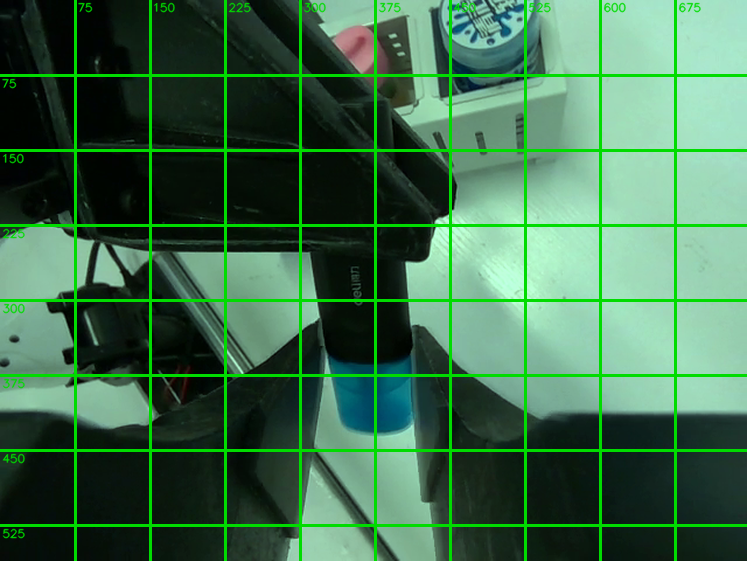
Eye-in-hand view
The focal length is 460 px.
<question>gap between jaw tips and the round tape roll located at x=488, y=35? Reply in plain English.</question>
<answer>Distance from the fingertips to the round tape roll located at x=488, y=35: 0.233 m.</answer>
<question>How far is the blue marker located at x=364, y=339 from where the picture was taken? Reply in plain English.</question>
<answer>The scene depth at the blue marker located at x=364, y=339 is 0.133 m.</answer>
